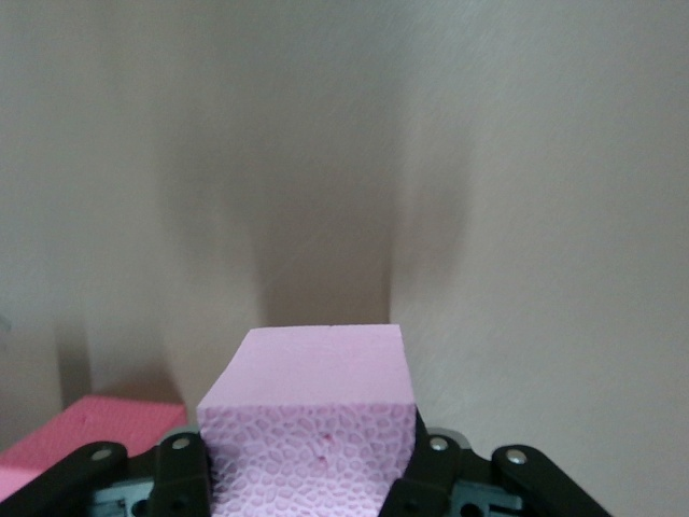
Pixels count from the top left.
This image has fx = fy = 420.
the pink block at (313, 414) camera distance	11.3 cm
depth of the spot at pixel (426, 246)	19.6 cm
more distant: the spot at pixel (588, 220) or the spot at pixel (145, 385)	the spot at pixel (145, 385)
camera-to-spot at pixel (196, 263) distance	20.9 cm
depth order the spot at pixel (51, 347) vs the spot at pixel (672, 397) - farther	the spot at pixel (51, 347)
